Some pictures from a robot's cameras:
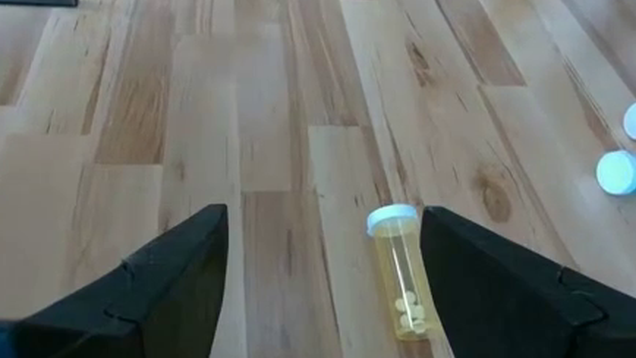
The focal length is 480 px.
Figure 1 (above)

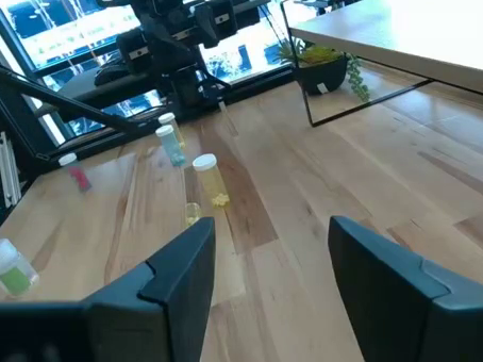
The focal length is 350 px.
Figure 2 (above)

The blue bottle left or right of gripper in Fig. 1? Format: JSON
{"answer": "right"}

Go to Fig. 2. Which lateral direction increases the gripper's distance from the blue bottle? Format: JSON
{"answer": "right"}

